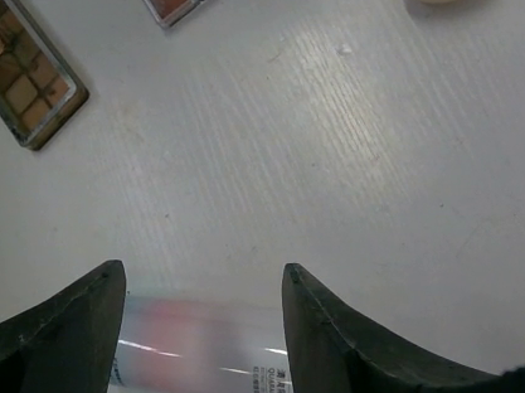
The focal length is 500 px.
In a horizontally flipped copy of this photo, is the white bottle at pixel (188,348) to the right or left of the multicolour palette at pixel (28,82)?
(A) left (B) right
A
Of left or right, which half of the picture contains the multicolour palette?
(A) right (B) left
B
